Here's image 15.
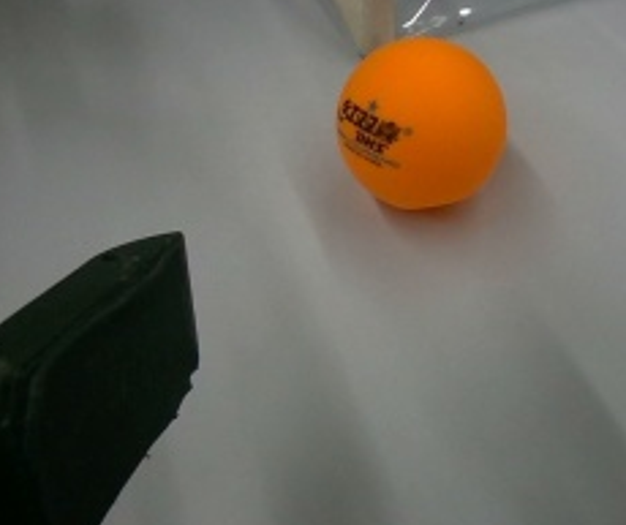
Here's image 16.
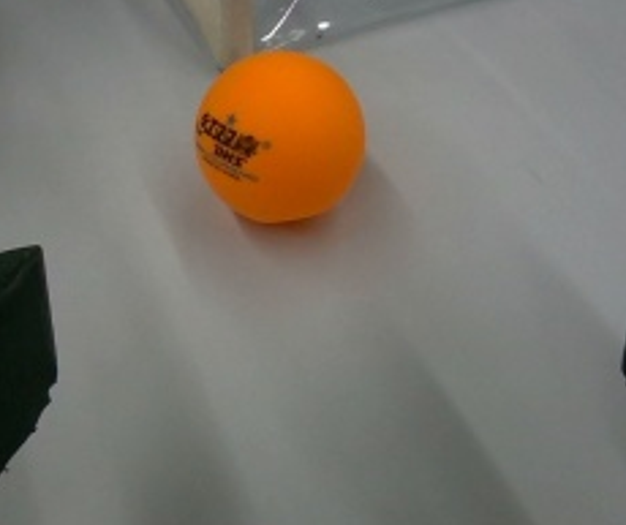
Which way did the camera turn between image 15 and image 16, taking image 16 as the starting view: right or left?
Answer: left
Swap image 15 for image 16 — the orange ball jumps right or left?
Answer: left
